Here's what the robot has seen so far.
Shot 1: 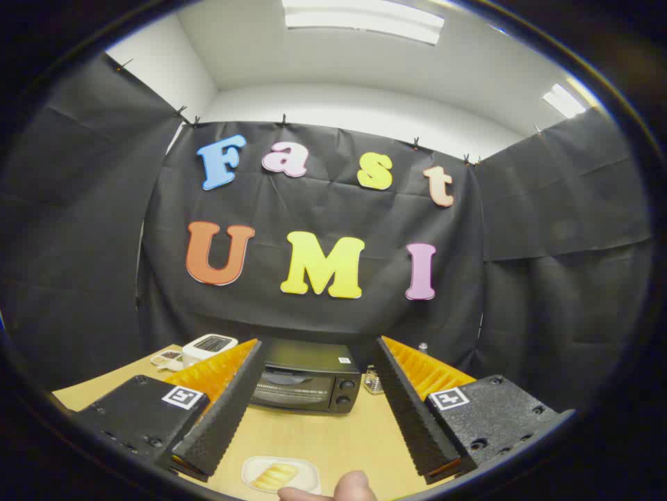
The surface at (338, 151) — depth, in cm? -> 109.8 cm
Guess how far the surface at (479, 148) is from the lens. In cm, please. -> 128.6 cm
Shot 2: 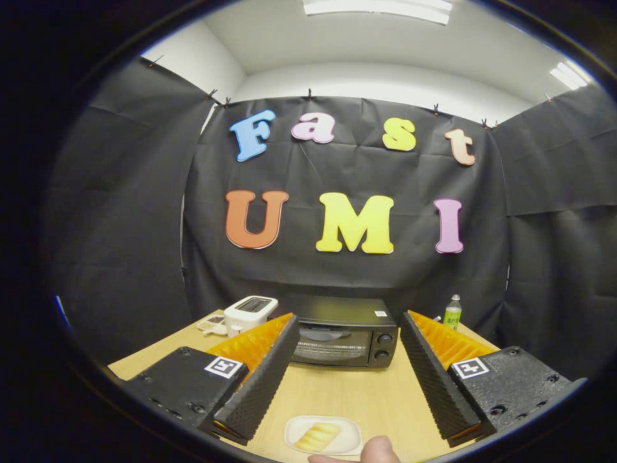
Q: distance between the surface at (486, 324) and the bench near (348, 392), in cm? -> 95.9 cm
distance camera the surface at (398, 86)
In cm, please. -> 99.3 cm
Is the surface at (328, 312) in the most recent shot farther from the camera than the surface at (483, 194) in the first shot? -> no
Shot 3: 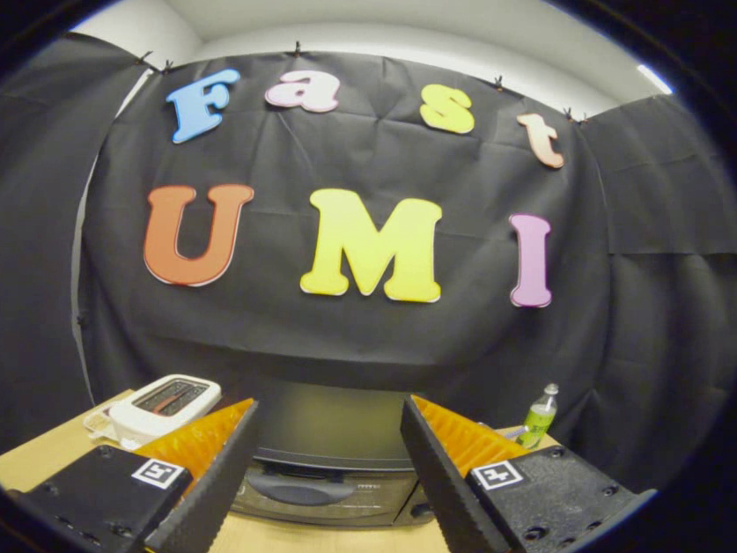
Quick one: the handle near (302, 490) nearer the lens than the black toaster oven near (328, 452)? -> yes
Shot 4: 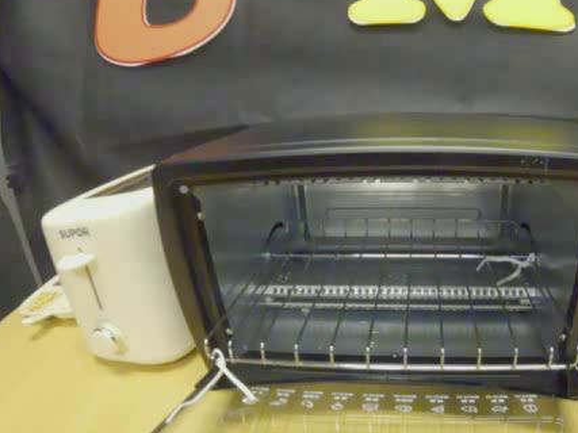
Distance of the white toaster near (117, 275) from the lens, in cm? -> 32.6 cm
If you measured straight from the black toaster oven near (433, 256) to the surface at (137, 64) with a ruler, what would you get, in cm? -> 61.5 cm
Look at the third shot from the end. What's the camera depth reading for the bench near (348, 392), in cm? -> 35.6 cm
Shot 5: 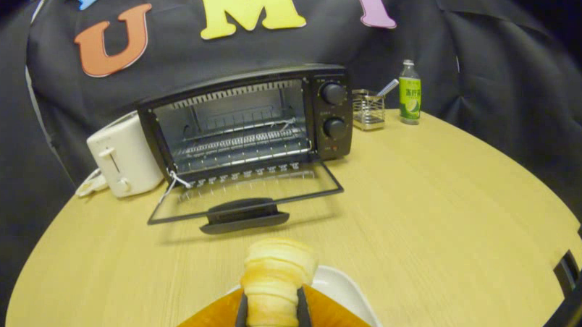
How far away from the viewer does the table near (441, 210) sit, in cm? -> 27.7 cm
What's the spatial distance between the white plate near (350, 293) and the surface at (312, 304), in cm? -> 10.3 cm
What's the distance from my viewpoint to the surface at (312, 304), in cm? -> 10.6 cm
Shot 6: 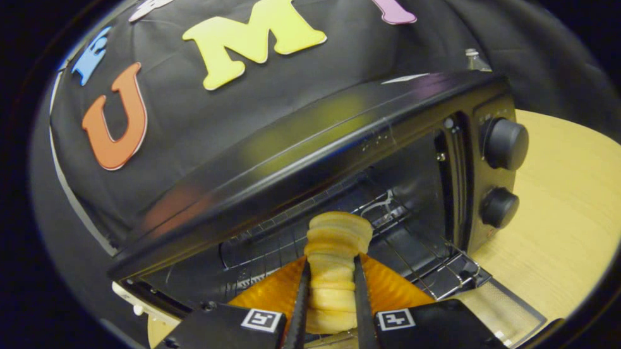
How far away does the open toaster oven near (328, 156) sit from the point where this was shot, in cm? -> 6.9 cm
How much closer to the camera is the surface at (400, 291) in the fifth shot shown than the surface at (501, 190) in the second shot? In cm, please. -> 60.9 cm
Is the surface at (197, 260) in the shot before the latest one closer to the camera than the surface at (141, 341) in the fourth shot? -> yes
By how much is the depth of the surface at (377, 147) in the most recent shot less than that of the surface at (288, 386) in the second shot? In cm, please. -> 32.0 cm
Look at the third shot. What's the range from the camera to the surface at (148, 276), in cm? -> 59.8 cm
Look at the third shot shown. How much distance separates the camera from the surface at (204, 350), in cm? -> 59.4 cm
